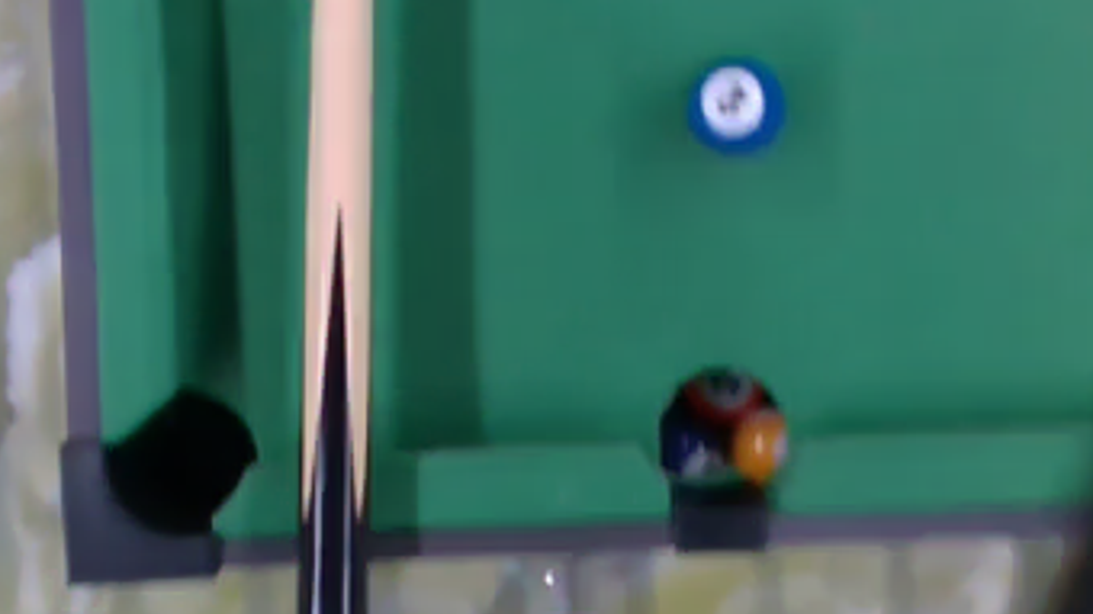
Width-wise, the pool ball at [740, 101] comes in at 23 millimeters.
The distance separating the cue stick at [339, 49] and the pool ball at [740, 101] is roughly 100 millimeters.
